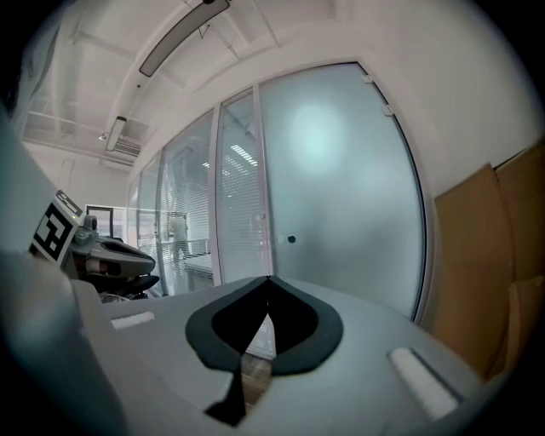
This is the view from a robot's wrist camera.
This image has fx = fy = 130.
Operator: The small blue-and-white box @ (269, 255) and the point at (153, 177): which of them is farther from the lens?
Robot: I can't find the small blue-and-white box in this picture.
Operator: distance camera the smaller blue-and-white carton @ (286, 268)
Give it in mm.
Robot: I don't see any smaller blue-and-white carton in this image.
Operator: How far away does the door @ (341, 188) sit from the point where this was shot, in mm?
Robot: Looks like 604 mm.
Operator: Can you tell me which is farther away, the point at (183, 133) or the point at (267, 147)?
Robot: The farther one is the point at (183, 133).
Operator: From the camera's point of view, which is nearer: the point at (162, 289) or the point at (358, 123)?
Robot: I'd say the point at (358, 123).
